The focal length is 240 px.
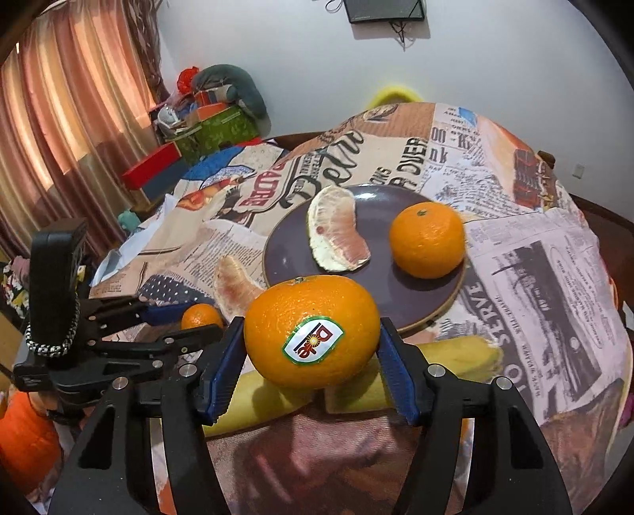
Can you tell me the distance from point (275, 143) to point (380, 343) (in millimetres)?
1029

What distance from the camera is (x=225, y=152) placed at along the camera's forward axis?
989 mm

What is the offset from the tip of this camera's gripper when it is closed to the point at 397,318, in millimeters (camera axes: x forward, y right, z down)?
(41, 63, 4)

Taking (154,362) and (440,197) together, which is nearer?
(154,362)

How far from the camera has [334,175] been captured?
14.97 inches

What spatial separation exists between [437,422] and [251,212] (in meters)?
0.31

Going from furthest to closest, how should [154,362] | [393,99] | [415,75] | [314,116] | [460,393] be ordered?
[314,116]
[393,99]
[415,75]
[154,362]
[460,393]

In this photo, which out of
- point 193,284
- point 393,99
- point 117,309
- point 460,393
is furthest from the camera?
point 393,99

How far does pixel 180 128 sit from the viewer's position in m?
1.33

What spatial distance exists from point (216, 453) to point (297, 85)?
66.00 inches

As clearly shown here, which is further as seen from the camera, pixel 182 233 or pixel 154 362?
pixel 182 233

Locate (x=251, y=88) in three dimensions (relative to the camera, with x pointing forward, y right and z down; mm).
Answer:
(1283, -387, -1143)

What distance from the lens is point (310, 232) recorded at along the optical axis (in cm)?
23.8

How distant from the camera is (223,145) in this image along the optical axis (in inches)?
43.26

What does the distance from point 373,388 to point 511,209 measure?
294mm

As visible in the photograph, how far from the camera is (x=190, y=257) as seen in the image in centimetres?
26.9

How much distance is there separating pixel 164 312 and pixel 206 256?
0.326 ft

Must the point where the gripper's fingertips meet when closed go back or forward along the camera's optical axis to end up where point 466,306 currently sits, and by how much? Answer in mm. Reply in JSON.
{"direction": "forward", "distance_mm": 39}

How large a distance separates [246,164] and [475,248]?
2.981 feet

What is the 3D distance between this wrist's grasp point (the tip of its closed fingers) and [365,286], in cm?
9.4

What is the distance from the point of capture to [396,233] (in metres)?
0.19

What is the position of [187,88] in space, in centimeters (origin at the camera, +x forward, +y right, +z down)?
(138.2, -96.4, -137.4)

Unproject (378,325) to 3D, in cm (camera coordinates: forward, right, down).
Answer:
(9.5, 2.8, 2.5)

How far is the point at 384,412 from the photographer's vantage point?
0.13m

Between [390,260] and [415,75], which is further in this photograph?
[415,75]

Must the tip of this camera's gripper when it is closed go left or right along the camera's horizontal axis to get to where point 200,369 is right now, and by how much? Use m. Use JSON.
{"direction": "left", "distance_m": 0.039}

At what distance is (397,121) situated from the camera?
0.45 meters
